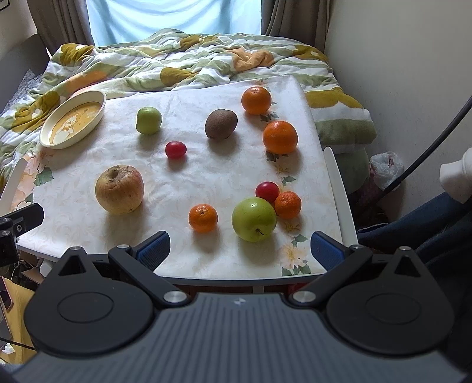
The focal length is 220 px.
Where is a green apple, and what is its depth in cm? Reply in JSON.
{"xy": [254, 219], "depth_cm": 24.5}
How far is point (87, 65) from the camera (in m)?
0.796
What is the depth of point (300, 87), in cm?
45.2
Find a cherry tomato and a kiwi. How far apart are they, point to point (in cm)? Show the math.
Cherry tomato: pixel (175, 149), depth ≈ 33.5 cm
Kiwi: pixel (221, 124), depth ≈ 34.6 cm
Gap across the image ≈ 8.4 cm
Depth gap = 34.6 − 33.5 = 1.1 cm
Total distance = √(gap across the image² + depth gap²) = √(8.4² + 1.1²) = 8.5 cm
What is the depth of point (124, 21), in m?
1.143
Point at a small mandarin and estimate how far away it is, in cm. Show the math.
Location: (203, 218)
Edges: (188, 218), (218, 218)
Size in pixels = 218 − 188 = 30 px
Actual size ≈ 3.7 cm
Distance from the camera = focal length × actual size / size in pixels = 220 × 3.7 / 30 = 27.1 cm
